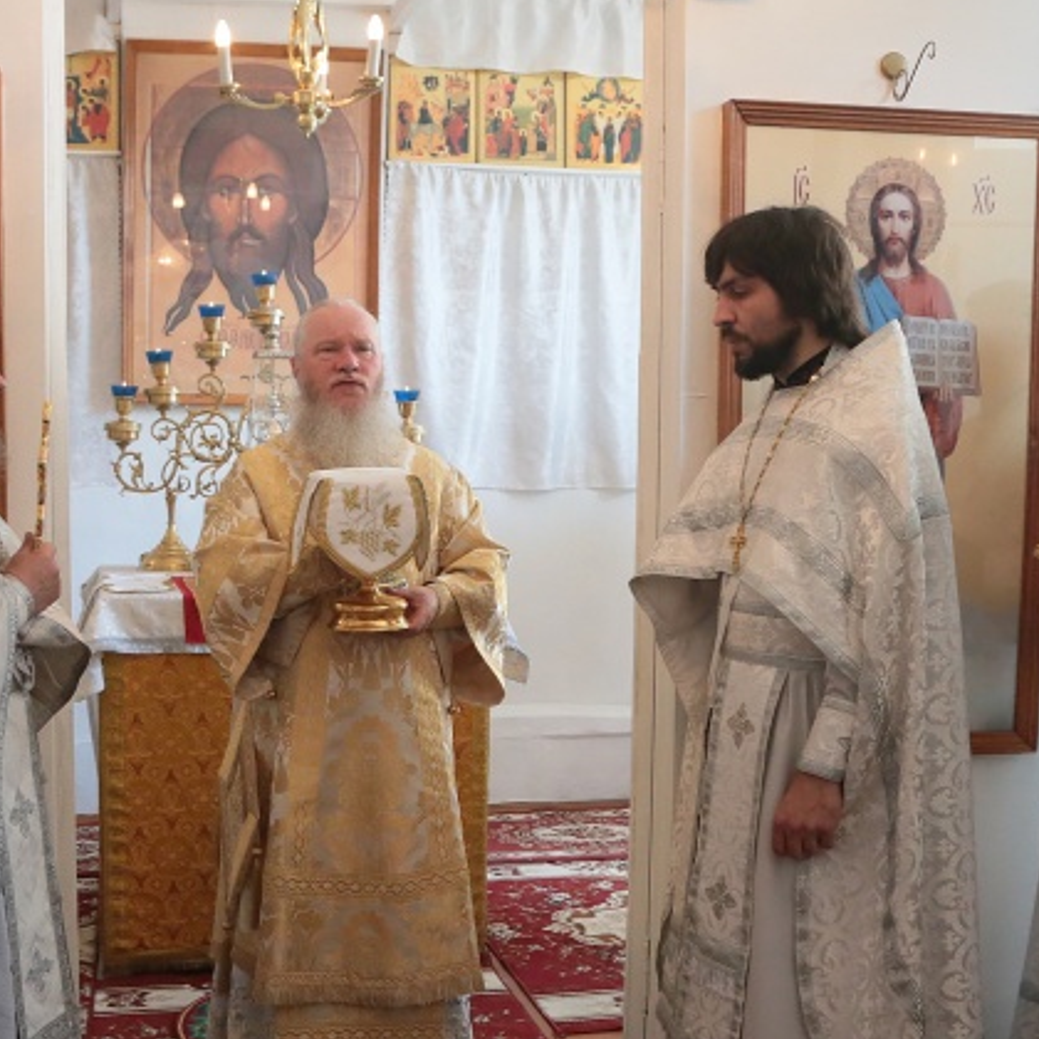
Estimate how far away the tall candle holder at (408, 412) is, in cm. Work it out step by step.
Edge pixels: (406, 387), (412, 443)
Actual span ≈ 20.6 cm
Span in pixels = sqrt((412 - 406)^2 + (443 - 387)^2) = 56 px
Focal length ≈ 1580 px
Depth = focal length * actual span / span in pixels = 1580 * 20.6 / 56 = 581.2 cm
